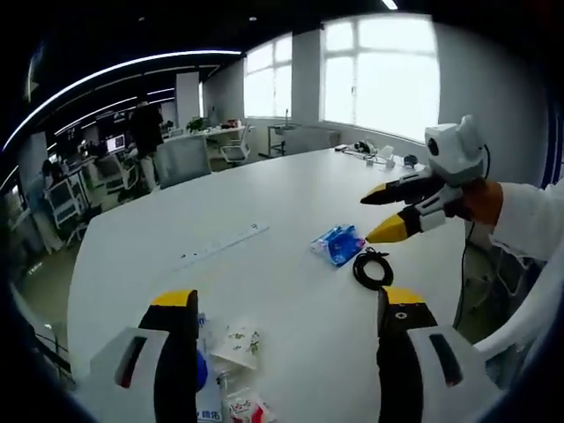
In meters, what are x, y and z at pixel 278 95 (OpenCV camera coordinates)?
(-0.178, -2.261, 3.202)

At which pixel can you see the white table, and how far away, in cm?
[291,211], 63.5 cm

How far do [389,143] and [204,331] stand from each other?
97.25 inches

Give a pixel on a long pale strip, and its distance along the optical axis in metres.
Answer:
[225, 243], 0.487 metres

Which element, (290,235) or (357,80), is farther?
(357,80)

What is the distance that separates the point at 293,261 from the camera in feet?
1.440

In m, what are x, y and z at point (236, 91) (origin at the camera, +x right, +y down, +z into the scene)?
(-1.375, -3.170, 4.127)

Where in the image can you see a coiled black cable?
(373, 267)

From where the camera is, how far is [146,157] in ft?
6.211

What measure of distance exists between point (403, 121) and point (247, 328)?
245.1 centimetres

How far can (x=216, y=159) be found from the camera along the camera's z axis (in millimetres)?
3950

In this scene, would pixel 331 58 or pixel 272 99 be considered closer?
pixel 331 58

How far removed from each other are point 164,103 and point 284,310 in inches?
253.90

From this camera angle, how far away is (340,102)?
232.2 centimetres

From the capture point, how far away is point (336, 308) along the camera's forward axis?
322mm

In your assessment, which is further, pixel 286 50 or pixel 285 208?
pixel 286 50

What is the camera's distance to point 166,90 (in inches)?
159.19

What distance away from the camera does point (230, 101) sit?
14.742ft

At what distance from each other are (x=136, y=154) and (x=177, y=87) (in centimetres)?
355.1

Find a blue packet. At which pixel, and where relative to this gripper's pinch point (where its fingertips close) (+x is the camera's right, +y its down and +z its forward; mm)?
(338, 243), offset (137, 40, 347)

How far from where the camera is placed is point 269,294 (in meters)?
0.354
